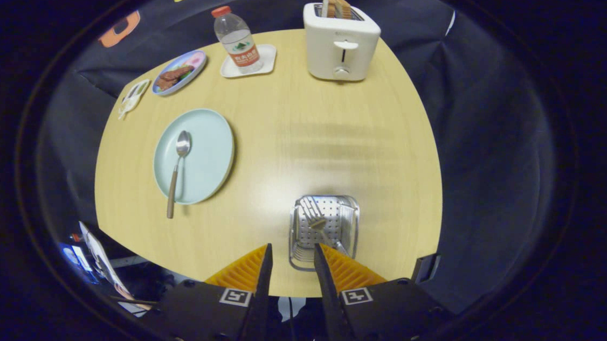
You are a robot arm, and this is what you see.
**Give me the direct distance from the pale blue plate at pixel (209, 158) to the wooden worktop at pixel (279, 152).
Options: 0.231 m | 0.139 m**
0.139 m

**Find the distance between the wooden worktop at pixel (279, 152) and the camera.
Options: 0.303 m | 1.036 m | 0.560 m**
0.303 m

**how far point (298, 197) from the fork at pixel (317, 220)
Options: 0.053 m | 0.109 m**
0.053 m

**Going by depth from the camera, is point (319, 188) the nearer one relative to point (220, 98)?
Options: Yes | No**
Yes

**I'm wondering how far the spoon at pixel (178, 169) is from point (267, 109).
Options: 0.460 m | 0.227 m**
0.227 m

**Depth of the spoon at pixel (178, 169) from the viewer?
Options: 0.033 m | 0.068 m | 0.137 m | 0.278 m**
0.278 m

